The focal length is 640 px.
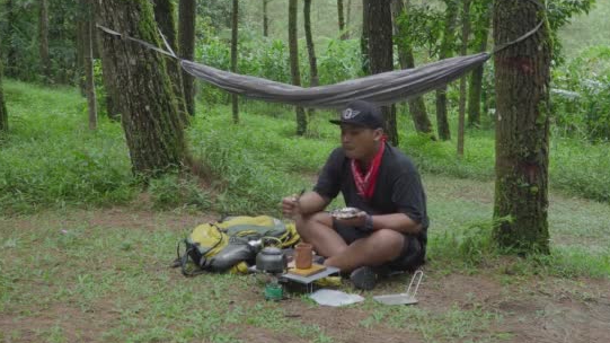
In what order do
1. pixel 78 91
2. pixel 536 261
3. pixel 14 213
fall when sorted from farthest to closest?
1. pixel 78 91
2. pixel 14 213
3. pixel 536 261

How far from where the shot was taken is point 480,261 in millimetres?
3678

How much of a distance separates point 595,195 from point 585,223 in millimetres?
1875

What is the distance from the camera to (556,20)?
7.86 m

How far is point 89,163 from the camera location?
5.43 metres

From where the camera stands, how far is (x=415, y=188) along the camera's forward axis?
3.36 m

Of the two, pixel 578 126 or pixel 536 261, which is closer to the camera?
pixel 536 261

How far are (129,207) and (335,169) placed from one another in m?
2.20

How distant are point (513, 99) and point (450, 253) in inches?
38.8

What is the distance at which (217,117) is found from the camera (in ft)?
32.3

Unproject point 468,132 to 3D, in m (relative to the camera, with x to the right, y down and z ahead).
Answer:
(3.09, -0.73, 11.96)

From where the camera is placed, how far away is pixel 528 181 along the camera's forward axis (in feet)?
11.9

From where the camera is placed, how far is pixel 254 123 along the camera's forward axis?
1134cm

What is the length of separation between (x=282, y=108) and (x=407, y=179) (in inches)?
402

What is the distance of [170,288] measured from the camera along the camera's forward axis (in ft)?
10.8

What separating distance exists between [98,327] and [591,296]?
2.40 m

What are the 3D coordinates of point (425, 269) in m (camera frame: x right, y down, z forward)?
(0.70, 0.57, 3.68)

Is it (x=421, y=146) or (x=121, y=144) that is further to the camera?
(x=421, y=146)

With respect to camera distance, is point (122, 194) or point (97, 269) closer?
point (97, 269)

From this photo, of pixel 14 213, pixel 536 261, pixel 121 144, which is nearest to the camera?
pixel 536 261

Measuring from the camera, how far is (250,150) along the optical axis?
734cm

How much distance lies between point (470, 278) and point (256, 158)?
3.74m

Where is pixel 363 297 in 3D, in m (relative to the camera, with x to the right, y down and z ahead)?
(0.30, 0.64, 3.21)
